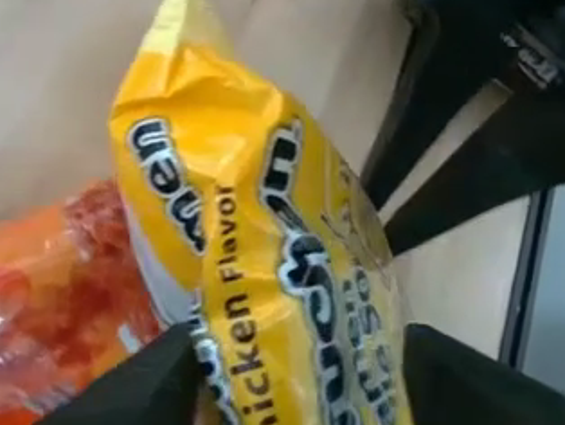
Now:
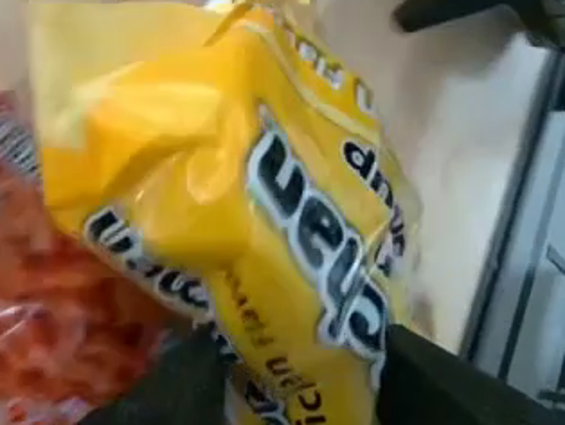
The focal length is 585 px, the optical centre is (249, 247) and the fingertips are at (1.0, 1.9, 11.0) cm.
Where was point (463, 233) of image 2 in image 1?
[476, 274]
